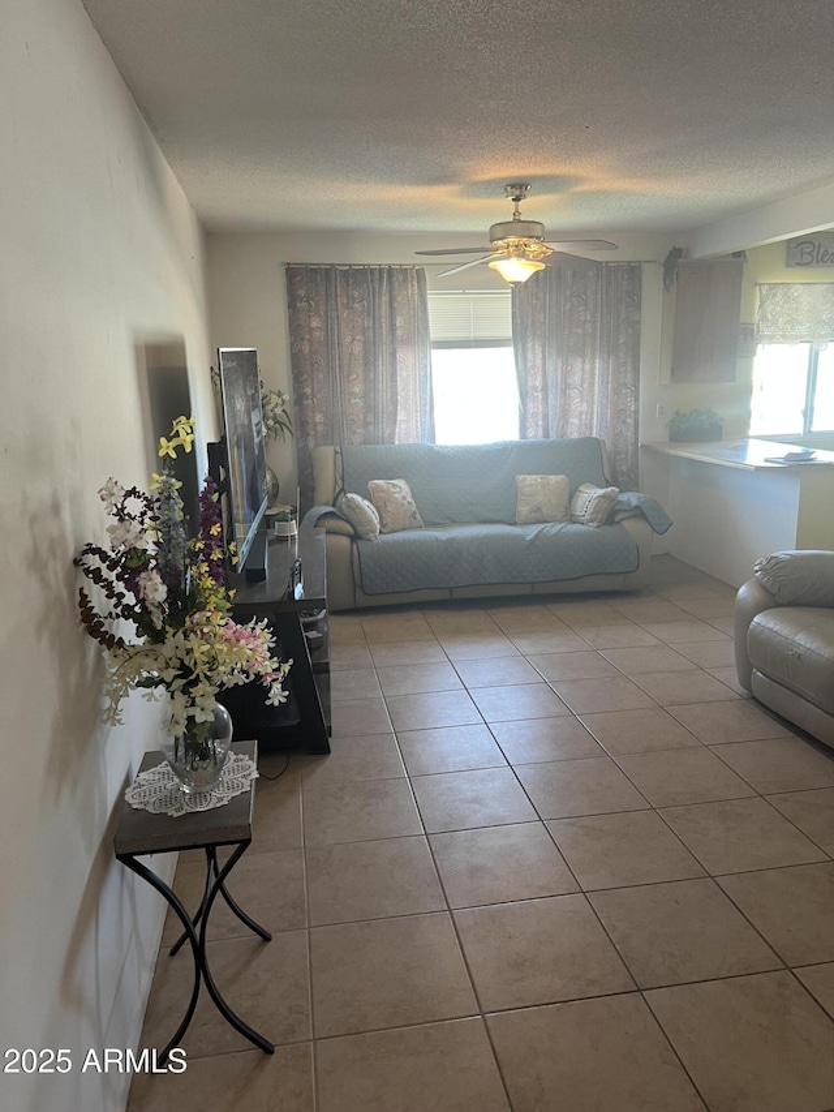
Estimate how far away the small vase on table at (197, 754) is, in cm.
181.7
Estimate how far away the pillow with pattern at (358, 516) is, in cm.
497.7
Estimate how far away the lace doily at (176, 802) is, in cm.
182.8
